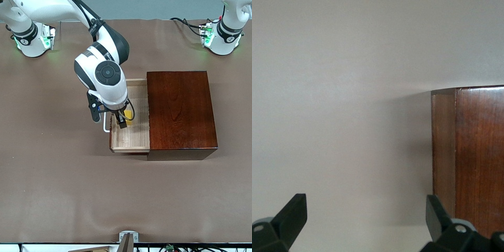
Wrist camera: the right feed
### The box at (493, 157) — how far ahead of the fingertips along the approach axis?
8.0 inches

### What's the left-right separation from the fingertips to the box at (493, 157)?
8.6 inches to the right

